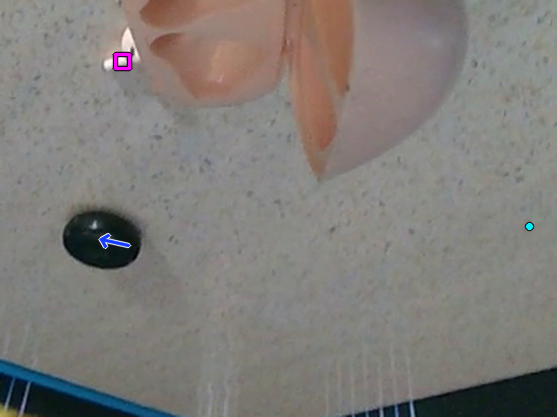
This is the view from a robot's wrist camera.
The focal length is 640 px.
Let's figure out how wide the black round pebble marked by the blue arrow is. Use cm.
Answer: 4.9
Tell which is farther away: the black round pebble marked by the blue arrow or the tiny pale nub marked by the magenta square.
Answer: black round pebble
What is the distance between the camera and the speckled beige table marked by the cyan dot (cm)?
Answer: 37.1
